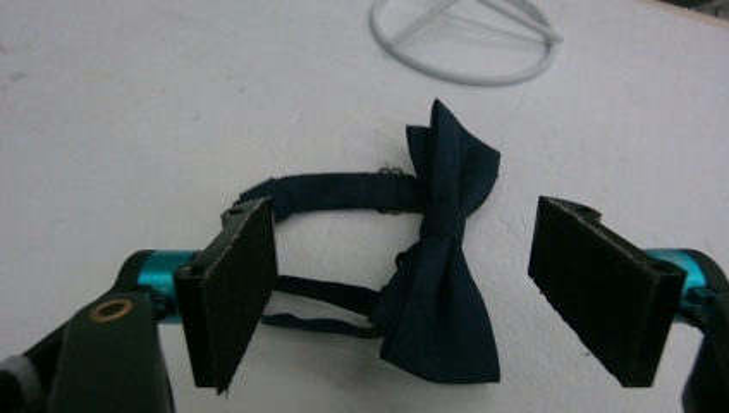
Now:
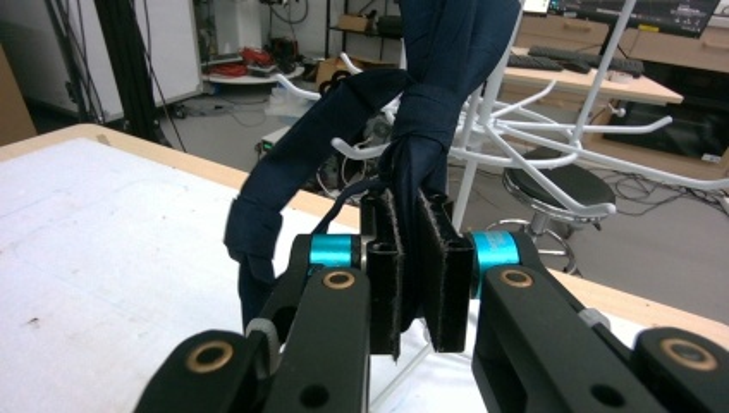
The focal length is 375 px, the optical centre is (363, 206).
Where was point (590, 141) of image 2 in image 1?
out of view
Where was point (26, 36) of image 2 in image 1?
out of view
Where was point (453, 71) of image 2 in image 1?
moved
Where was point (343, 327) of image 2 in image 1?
on the gripper
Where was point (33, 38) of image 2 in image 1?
out of view
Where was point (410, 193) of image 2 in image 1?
moved
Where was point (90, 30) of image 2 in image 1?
out of view
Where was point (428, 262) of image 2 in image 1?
on the gripper
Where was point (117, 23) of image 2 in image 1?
out of view
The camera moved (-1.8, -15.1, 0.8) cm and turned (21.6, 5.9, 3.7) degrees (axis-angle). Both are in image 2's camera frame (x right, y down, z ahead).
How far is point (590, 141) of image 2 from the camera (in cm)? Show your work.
Same point in image 1: out of view, so can't triangulate
Depth ≈ 223.2 cm
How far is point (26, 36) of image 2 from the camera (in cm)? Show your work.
Same point in image 1: out of view, so can't triangulate
Depth ≈ 178.6 cm
